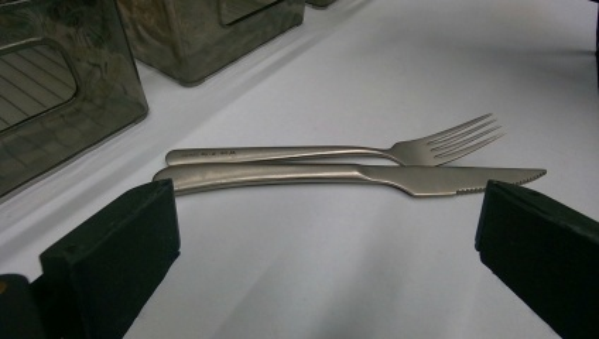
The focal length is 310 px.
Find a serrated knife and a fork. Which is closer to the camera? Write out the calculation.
Serrated knife: pixel (425, 181), depth ≈ 17.6 cm
Fork: pixel (433, 150), depth ≈ 19.7 cm
Depths: 17.6 < 19.7
Closer to the camera: serrated knife
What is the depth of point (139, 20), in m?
0.198
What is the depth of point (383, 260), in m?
0.144
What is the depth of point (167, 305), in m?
0.122
